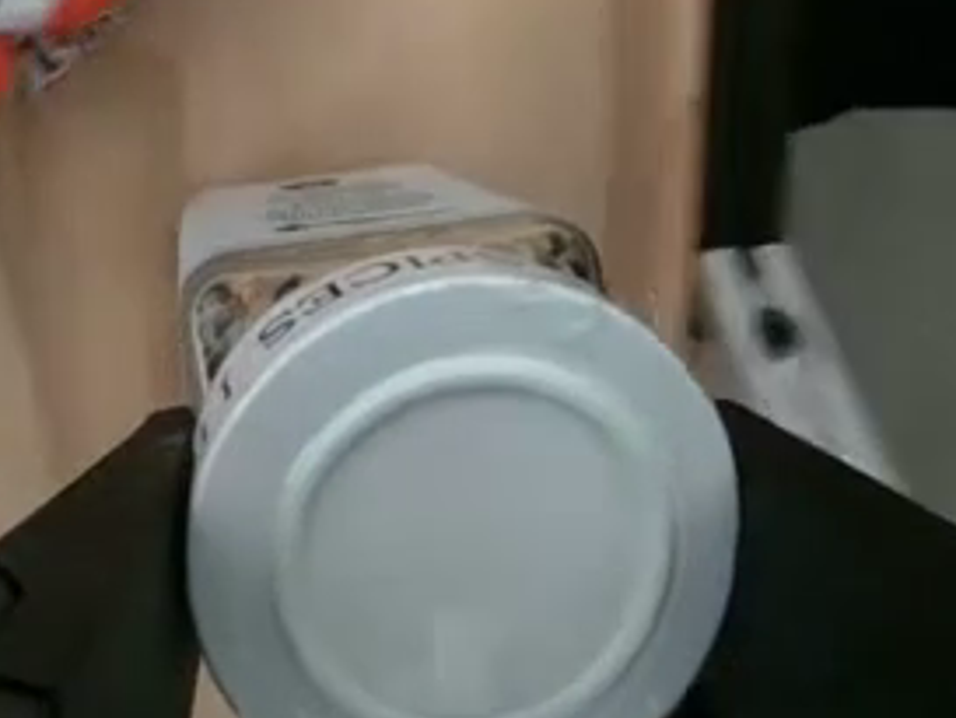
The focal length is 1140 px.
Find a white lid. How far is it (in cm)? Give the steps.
Position in the image: (467, 509)
Edges: (233, 696), (696, 387)
Apparent span = √((696 - 233)² + (696 - 387)²) = 557 px
Physical span ≈ 4.4 cm
Distance = focal length × physical span / apparent span = 1140 × 4.4 / 557 = 9.0 cm
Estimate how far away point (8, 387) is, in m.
0.189
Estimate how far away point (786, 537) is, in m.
0.081
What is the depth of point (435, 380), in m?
0.086
